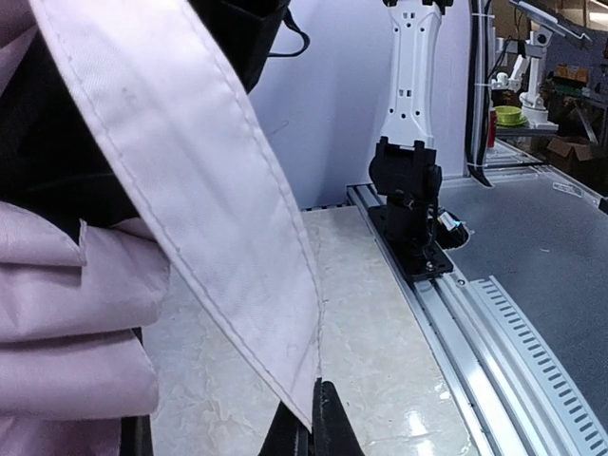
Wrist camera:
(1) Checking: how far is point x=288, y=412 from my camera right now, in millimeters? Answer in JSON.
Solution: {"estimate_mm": 73}
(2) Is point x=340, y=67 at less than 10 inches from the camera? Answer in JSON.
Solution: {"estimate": false}
